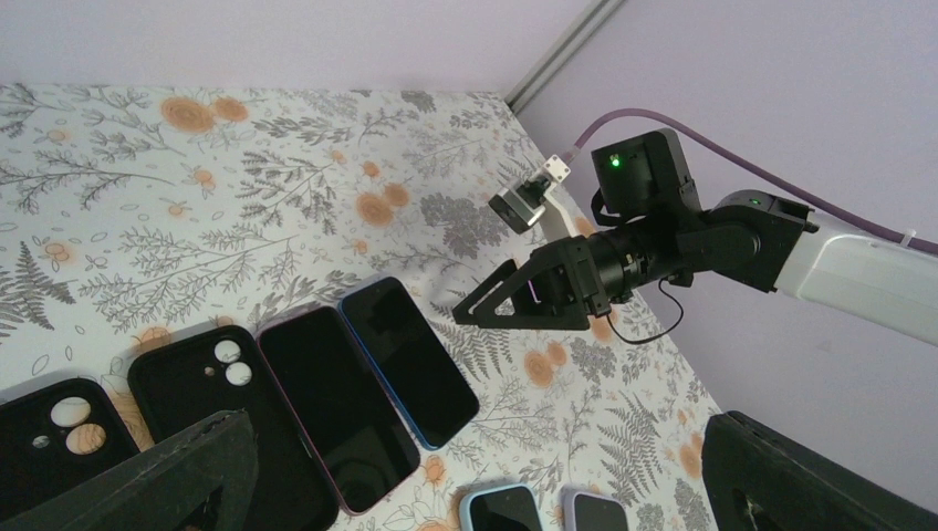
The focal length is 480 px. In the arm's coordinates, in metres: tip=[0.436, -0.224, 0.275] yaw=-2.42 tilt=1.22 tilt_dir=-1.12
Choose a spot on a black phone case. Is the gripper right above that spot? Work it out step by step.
Black phone case: at (180, 395)
Going straight down, the gripper lands: below the picture
Offset right in the picture ≈ -0.046 m
Offset up in the picture ≈ 0.092 m
Picture right, in the arm's axes = (cos(yaw), sin(yaw)) = (cos(-2.42), sin(-2.42)) = (-0.751, -0.661)
Picture up, in the arm's axes = (-sin(yaw), cos(yaw)) = (0.661, -0.751)
Move = offset right × picture right + offset up × picture up = -0.046 × (-0.751, -0.661) + 0.092 × (0.661, -0.751) = (0.095, -0.039) m
Target = tip + move = (0.436, -0.224) + (0.095, -0.039) = (0.531, -0.263) m
Distance to move = √(0.095² + (-0.039)²) = 0.103 m
Lined up (within 0.02 m)? 0.103 ≥ 0.02, so no
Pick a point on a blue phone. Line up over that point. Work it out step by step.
Blue phone: at (497, 509)
Going straight down, the gripper lands: below the picture
Offset right in the picture ≈ 0.201 m
Offset up in the picture ≈ 0.059 m
Picture right, in the arm's axes = (cos(yaw), sin(yaw)) = (cos(-2.42), sin(-2.42)) = (-0.751, -0.661)
Picture up, in the arm's axes = (-sin(yaw), cos(yaw)) = (0.661, -0.751)
Move = offset right × picture right + offset up × picture up = 0.201 × (-0.751, -0.661) + 0.059 × (0.661, -0.751) = (-0.112, -0.177) m
Target = tip + move = (0.436, -0.224) + (-0.112, -0.177) = (0.324, -0.401) m
Distance to move = √((-0.112)² + (-0.177)²) = 0.209 m
Lined up already (within 0.02 m)? 0.209 ≥ 0.02, so no
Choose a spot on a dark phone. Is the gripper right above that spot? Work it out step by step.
Dark phone: at (597, 511)
Going straight down, the gripper lands: below the picture
Offset right in the picture ≈ 0.319 m
Offset up in the picture ≈ 0.072 m
Picture right, in the arm's axes = (cos(yaw), sin(yaw)) = (cos(-2.42), sin(-2.42)) = (-0.751, -0.661)
Picture up, in the arm's axes = (-sin(yaw), cos(yaw)) = (0.661, -0.751)
Move = offset right × picture right + offset up × picture up = 0.319 × (-0.751, -0.661) + 0.072 × (0.661, -0.751) = (-0.192, -0.265) m
Target = tip + move = (0.436, -0.224) + (-0.192, -0.265) = (0.244, -0.489) m
Distance to move = √((-0.192)² + (-0.265)²) = 0.327 m
Lined up (within 0.02 m)? 0.327 ≥ 0.02, so no
